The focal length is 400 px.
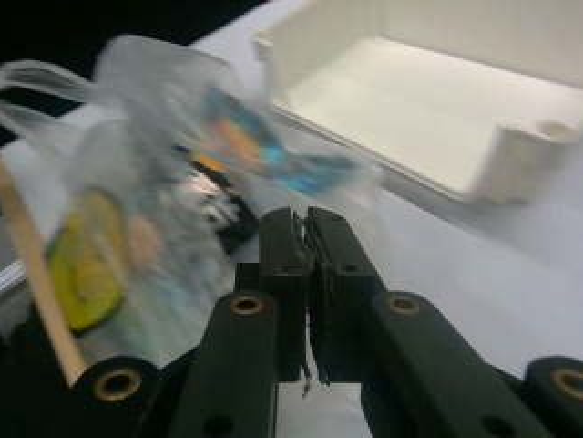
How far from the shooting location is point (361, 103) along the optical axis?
424mm

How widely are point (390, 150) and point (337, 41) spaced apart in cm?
18.1

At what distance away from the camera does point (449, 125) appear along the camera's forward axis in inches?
14.97

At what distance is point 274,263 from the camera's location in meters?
0.081

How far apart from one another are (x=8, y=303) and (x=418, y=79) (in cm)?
139.0

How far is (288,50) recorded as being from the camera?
1.415 feet

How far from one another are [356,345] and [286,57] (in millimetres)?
409

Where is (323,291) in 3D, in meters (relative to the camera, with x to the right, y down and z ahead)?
(0.006, 0.014, 0.080)

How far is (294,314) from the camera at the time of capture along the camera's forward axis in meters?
0.078

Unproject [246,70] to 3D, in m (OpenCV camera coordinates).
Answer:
(-0.059, -0.194, 0.513)

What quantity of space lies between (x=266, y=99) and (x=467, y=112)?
21.3 centimetres

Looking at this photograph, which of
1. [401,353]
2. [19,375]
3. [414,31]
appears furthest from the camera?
[414,31]

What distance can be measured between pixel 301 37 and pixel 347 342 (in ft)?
1.384

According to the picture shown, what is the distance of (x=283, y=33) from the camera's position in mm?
418

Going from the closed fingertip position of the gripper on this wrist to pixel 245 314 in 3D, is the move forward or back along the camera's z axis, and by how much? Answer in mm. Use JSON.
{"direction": "back", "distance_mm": 45}

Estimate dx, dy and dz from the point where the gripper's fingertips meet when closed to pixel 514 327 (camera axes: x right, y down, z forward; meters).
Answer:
(0.136, 0.061, 0.141)

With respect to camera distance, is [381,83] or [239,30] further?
[239,30]

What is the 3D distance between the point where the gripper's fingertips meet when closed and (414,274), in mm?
197

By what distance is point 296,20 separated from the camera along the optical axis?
0.422 m

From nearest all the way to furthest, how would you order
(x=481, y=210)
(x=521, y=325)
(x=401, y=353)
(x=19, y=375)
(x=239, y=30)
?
(x=401, y=353) → (x=521, y=325) → (x=481, y=210) → (x=19, y=375) → (x=239, y=30)

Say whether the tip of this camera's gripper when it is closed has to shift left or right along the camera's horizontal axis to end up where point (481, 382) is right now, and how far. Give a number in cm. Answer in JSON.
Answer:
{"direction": "right", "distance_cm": 2.4}

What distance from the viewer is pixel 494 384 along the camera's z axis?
0.177 ft

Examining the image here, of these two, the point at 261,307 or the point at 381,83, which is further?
the point at 381,83

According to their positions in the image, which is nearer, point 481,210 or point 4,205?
point 481,210

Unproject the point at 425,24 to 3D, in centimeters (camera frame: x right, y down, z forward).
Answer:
(14.9, -21.8, 45.3)

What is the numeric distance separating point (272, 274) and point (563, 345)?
0.241m

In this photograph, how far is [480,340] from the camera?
0.825 feet
